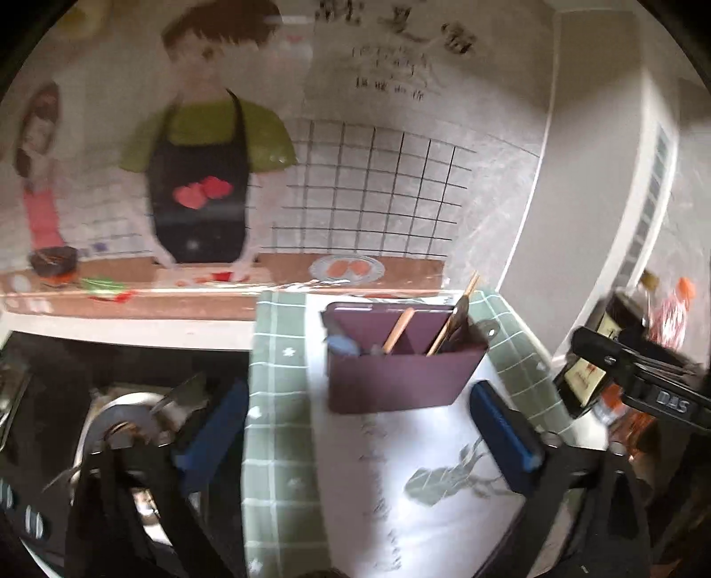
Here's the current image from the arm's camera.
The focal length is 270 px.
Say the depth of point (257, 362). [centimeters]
Close to 35.5 centimeters.

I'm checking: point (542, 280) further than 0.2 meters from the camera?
yes

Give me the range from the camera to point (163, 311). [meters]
The camera is 0.383 meters from point (163, 311).

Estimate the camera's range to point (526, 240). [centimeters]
About 42.7 centimeters from the camera.

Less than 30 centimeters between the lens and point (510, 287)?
no

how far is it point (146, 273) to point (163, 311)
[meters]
roughly 0.073 meters

